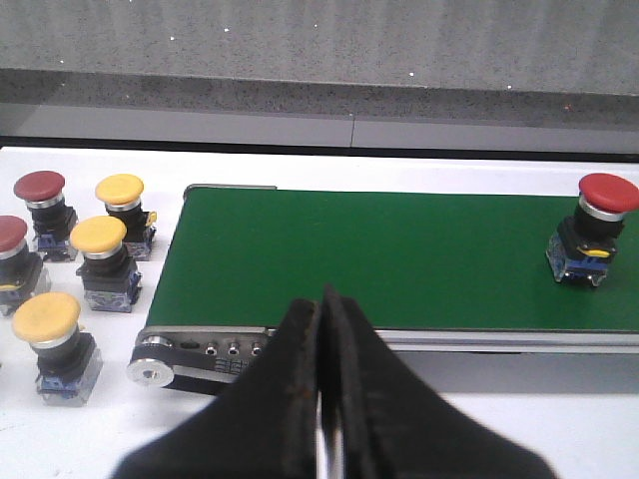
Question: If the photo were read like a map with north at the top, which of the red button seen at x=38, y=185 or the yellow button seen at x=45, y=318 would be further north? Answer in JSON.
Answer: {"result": "the red button"}

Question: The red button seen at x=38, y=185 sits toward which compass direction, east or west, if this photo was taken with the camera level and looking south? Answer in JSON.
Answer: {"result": "east"}

